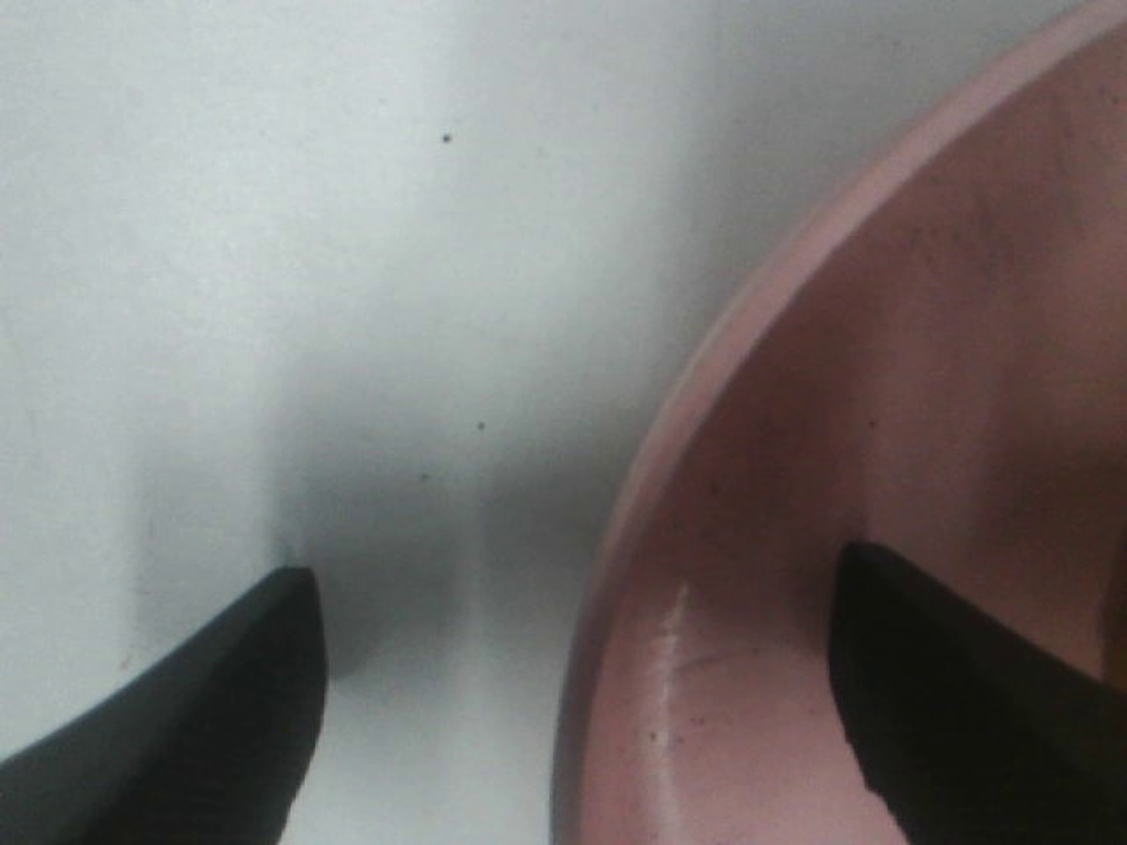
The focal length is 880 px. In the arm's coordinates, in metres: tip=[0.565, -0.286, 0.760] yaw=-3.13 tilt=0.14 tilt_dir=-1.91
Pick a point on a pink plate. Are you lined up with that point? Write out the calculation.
Pink plate: pixel (705, 352)
Spot straight below the gripper: (566, 617)
Error right in the picture ≈ 0.016 m
Error up in the picture ≈ 0.038 m
Picture right, in the arm's axes = (cos(yaw), sin(yaw)) = (cos(-3.13), sin(-3.13)) = (-1.000, -0.012)
Picture up, in the arm's axes = (-sin(yaw), cos(yaw)) = (0.012, -1.000)
Move = error right · picture right + error up · picture up = 0.016 · (-1.000, -0.012) + 0.038 · (0.012, -1.000) = (-0.016, -0.038) m
Goal = tip + move = (0.565, -0.286) + (-0.016, -0.038) = (0.549, -0.324) m
Length of the move = √((-0.016)² + (-0.038)²) = 0.041 m
Lined up (within 0.02 m)? 0.041 ≥ 0.02, so no
